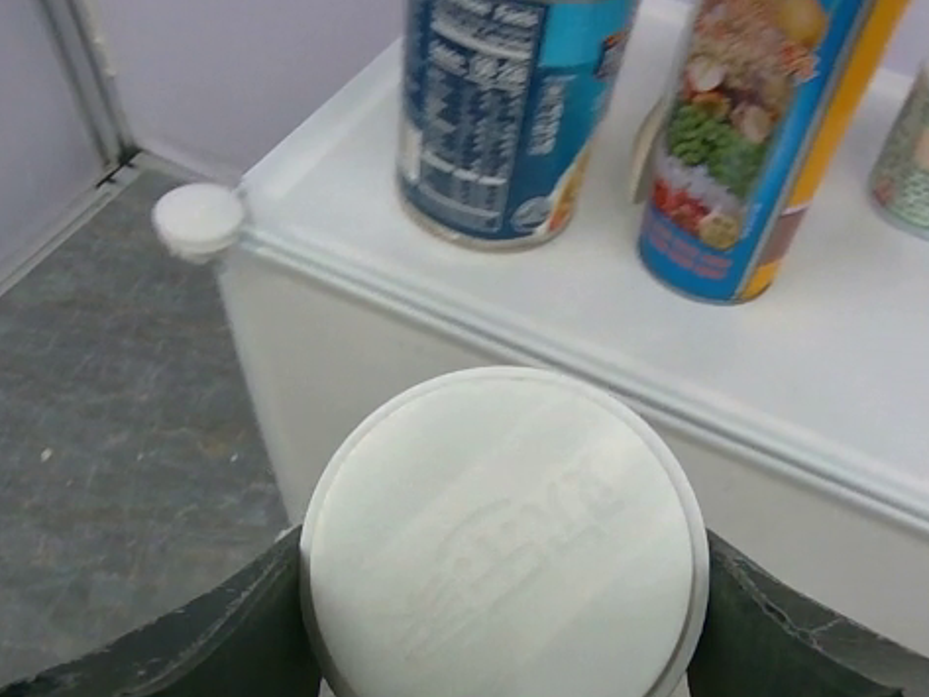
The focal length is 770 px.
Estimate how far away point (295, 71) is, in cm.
67.3
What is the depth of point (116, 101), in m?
0.782
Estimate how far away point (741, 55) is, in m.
0.258
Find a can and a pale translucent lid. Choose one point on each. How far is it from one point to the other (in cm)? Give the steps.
Can: pixel (511, 67), depth ≈ 26.6 cm
Pale translucent lid: pixel (503, 538), depth ≈ 12.0 cm
Offset in the image plane ≈ 14.9 cm
Depth offset = 26.6 − 12.0 = 14.6 cm
Total distance = √(offset in the image plane² + depth offset²) = √(14.9² + 14.6²) = 20.9 cm
